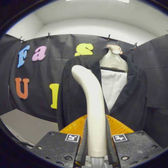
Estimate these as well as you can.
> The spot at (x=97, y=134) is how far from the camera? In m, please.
0.078
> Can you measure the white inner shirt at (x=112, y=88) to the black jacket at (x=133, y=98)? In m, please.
0.100
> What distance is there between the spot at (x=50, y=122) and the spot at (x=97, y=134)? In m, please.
0.543
